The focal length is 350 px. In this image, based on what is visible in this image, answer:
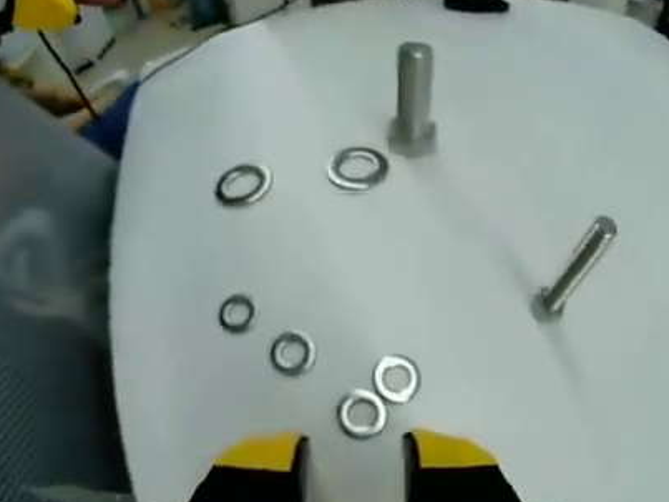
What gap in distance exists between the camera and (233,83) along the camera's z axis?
0.970ft

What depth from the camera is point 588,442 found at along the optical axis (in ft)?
0.332

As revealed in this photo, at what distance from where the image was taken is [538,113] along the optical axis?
227 mm

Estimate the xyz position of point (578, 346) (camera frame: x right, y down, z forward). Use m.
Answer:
(0.110, 0.041, 0.126)

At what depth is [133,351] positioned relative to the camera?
151 millimetres

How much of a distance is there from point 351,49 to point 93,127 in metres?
0.550

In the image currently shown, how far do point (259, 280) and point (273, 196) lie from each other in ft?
0.180

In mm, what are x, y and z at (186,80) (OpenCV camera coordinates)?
(-158, -186, 324)

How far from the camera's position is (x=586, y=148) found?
0.660ft

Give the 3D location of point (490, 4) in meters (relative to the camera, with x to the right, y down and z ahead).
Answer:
(0.217, -0.358, 0.375)

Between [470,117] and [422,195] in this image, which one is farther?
[470,117]

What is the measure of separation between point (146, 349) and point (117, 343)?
22 mm

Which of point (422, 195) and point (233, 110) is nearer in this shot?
point (422, 195)

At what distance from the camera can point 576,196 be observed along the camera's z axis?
0.176m

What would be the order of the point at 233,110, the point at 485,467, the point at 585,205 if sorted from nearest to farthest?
1. the point at 485,467
2. the point at 585,205
3. the point at 233,110

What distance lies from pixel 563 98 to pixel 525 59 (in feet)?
0.271

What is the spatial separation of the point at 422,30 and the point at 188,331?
38.1cm

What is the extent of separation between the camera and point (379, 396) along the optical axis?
0.128m

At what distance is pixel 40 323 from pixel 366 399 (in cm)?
18.8

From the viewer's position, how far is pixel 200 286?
0.168 metres

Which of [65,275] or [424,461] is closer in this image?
[424,461]

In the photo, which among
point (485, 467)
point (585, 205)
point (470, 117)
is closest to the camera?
point (485, 467)

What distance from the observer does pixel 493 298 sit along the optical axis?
14.6 centimetres
